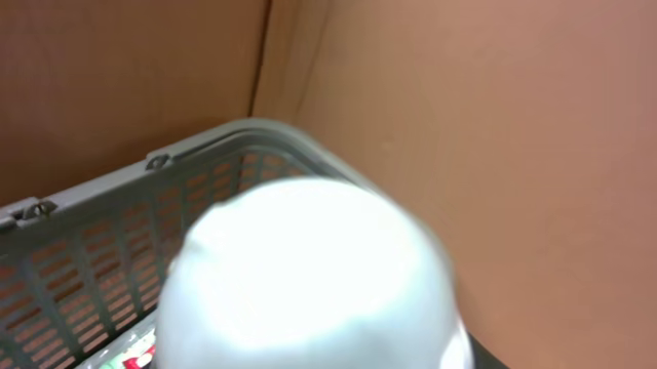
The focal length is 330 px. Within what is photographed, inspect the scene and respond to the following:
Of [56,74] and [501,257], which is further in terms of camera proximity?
[501,257]

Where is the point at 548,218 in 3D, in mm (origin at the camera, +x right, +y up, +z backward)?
(284, -43, -428)

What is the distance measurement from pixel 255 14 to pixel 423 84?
0.24m

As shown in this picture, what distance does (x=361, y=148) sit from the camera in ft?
1.86

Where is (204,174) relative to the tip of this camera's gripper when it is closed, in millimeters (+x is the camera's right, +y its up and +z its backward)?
(-134, 45, -268)

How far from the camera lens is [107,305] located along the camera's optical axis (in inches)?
14.15

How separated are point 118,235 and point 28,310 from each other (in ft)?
0.29

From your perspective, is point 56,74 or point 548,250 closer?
point 56,74

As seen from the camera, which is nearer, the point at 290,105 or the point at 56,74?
the point at 56,74

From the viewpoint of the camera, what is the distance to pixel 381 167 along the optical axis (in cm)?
56.0

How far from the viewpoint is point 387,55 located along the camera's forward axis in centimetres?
46.7

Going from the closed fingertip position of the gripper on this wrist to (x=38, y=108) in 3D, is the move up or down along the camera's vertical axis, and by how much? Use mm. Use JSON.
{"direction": "up", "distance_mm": 104}

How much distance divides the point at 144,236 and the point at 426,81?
15.41 inches

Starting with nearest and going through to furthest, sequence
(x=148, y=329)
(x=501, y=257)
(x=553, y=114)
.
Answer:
(x=553, y=114) → (x=148, y=329) → (x=501, y=257)

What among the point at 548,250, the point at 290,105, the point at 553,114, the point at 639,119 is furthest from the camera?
the point at 290,105

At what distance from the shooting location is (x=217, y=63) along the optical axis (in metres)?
0.42

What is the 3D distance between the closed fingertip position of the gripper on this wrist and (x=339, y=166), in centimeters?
29.0

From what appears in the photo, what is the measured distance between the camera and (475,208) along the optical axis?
48.6cm

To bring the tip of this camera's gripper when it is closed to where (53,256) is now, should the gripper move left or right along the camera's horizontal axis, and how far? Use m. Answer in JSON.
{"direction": "left", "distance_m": 0.225}

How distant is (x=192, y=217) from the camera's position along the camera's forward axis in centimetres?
38.9

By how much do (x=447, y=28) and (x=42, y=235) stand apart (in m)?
0.46

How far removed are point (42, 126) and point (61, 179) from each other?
0.07m

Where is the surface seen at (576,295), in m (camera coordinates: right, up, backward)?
(0.337, -0.150, -0.449)

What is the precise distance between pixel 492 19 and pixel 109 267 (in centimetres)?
48.8

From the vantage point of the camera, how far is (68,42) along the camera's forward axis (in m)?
0.29

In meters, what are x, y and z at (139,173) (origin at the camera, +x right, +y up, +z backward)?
(-0.169, 0.010, -0.295)

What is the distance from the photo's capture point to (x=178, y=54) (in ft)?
1.22
